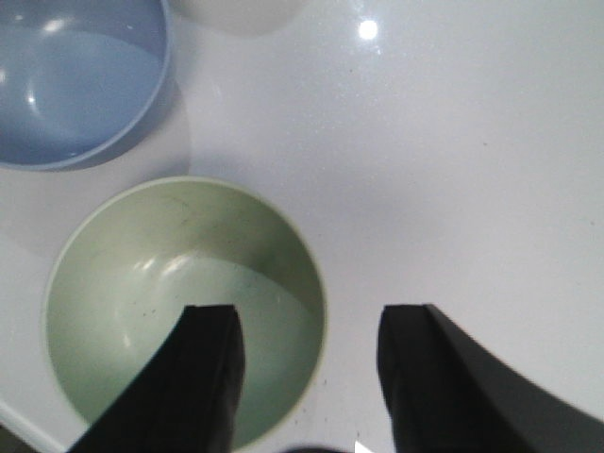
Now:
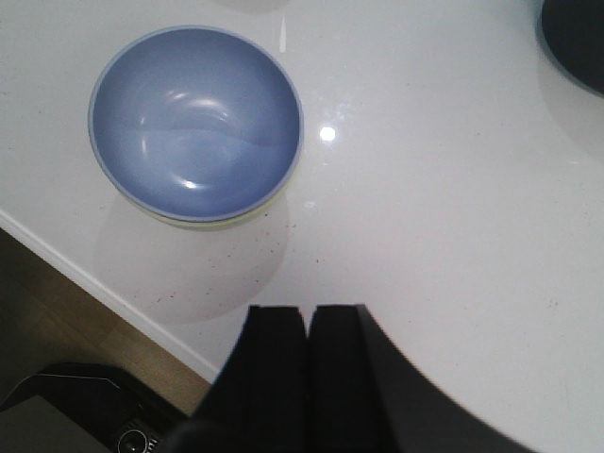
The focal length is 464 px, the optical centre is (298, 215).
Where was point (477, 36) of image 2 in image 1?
[587, 46]
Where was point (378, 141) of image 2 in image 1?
[437, 240]
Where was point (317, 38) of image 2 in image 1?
[344, 74]
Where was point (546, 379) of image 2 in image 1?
out of view
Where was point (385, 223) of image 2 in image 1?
hidden
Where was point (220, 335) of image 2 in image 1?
out of view
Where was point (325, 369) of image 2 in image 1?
on the gripper
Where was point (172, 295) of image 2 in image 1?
out of view
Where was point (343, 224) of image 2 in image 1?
hidden
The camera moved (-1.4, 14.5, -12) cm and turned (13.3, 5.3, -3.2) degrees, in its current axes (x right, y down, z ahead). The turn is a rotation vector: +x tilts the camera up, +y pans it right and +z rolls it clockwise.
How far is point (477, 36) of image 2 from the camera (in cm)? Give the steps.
In image 1: (587, 46)
Lens distortion: small
With the camera's turn undone = (587, 46) rotated by (-13.3, -5.3, 3.2) degrees = (523, 179)
Shift in y = 179 − 36 = 143 px
Pixels from centre = 179 − 215 = -36 px
Depth = (focal length × move down − pixels from centre × move ahead) / shift = (464 × 14.5 − (-36) × (-12)) / 143 = (6728 − 432) / 143 = 6296 / 143 = 44.0 cm
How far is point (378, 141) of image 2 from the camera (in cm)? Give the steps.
In image 1: (437, 240)
Lens distortion: small
With the camera's turn undone = (437, 240) rotated by (-13.3, -5.3, 3.2) degrees = (391, 356)
Shift in y = 356 − 141 = 215 px
Pixels from centre = 356 − 215 = 141 px
Depth = (focal length × move down − pixels from centre × move ahead) / shift = (464 × 14.5 − 141 × (-12)) / 215 = (6728 − (-1692)) / 215 = 8420 / 215 = 39.2 cm
